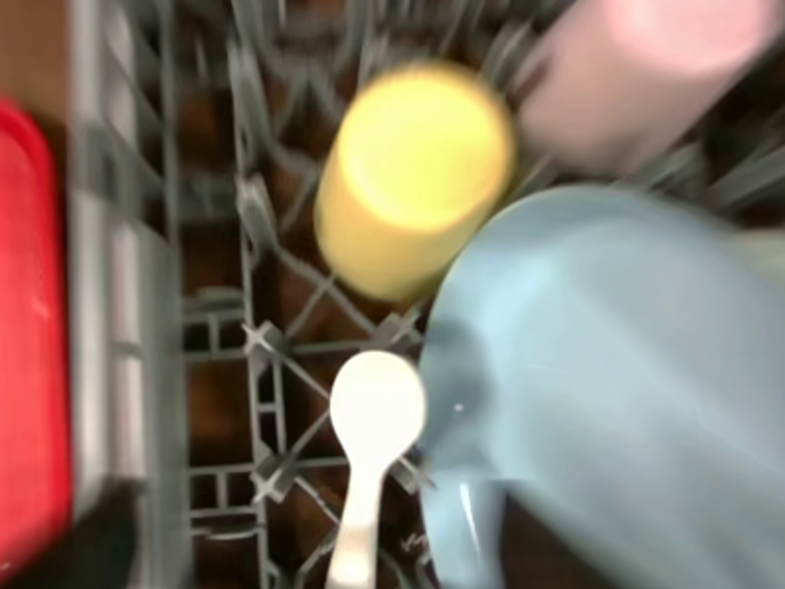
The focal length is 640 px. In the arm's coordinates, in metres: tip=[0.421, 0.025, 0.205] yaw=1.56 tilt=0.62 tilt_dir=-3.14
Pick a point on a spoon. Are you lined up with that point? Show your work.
Spoon: pixel (364, 453)
Where the gripper would land, going straight down: (315, 432)
Offset right in the picture ≈ 0.018 m
Offset up in the picture ≈ -0.005 m
Picture right, in the arm's axes = (cos(yaw), sin(yaw)) = (cos(1.56), sin(1.56)) = (0.011, 1.000)
Picture up, in the arm's axes = (-sin(yaw), cos(yaw)) = (-1.000, 0.011)
Move = offset right * picture right + offset up * picture up = 0.018 * (0.011, 1.000) + (-0.005) * (-1.000, 0.011) = (0.005, 0.018) m
Goal = tip + move = (0.421, 0.025) + (0.005, 0.018) = (0.426, 0.043) m
Distance to move = sqrt(0.005^2 + 0.018^2) = 0.019 m
Lined up (within 0.02 m)? 0.019 < 0.02, so yes
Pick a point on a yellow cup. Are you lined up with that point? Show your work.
Yellow cup: pixel (414, 168)
Where the gripper would land, going straight down: (315, 432)
Offset right in the picture ≈ 0.032 m
Offset up in the picture ≈ 0.089 m
Picture right, in the arm's axes = (cos(yaw), sin(yaw)) = (cos(1.56), sin(1.56)) = (0.011, 1.000)
Picture up, in the arm's axes = (-sin(yaw), cos(yaw)) = (-1.000, 0.011)
Move = offset right * picture right + offset up * picture up = 0.032 * (0.011, 1.000) + 0.089 * (-1.000, 0.011) = (-0.089, 0.033) m
Goal = tip + move = (0.421, 0.025) + (-0.089, 0.033) = (0.332, 0.058) m
Distance to move = sqrt((-0.089)^2 + 0.033^2) = 0.095 m
Lined up (within 0.02 m)? 0.095 >= 0.02, so no
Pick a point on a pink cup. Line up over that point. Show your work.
Pink cup: pixel (655, 28)
Where the gripper would land, going straight down: (315, 432)
Offset right in the picture ≈ 0.111 m
Offset up in the picture ≈ 0.135 m
Picture right, in the arm's axes = (cos(yaw), sin(yaw)) = (cos(1.56), sin(1.56)) = (0.011, 1.000)
Picture up, in the arm's axes = (-sin(yaw), cos(yaw)) = (-1.000, 0.011)
Move = offset right * picture right + offset up * picture up = 0.111 * (0.011, 1.000) + 0.135 * (-1.000, 0.011) = (-0.134, 0.112) m
Goal = tip + move = (0.421, 0.025) + (-0.134, 0.112) = (0.287, 0.137) m
Distance to move = sqrt((-0.134)^2 + 0.112^2) = 0.175 m
Lined up to begin with (within 0.02 m)? 0.175 >= 0.02, so no
